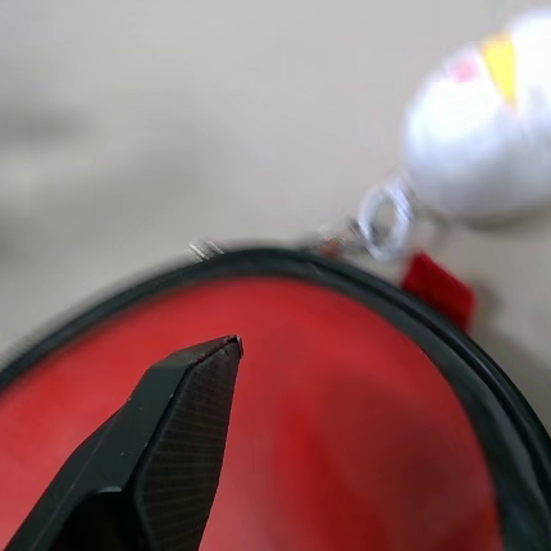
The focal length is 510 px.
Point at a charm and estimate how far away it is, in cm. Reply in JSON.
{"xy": [510, 117], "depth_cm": 13.7}
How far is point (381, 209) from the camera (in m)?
0.182
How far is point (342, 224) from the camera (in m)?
0.184
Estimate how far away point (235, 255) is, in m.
0.163
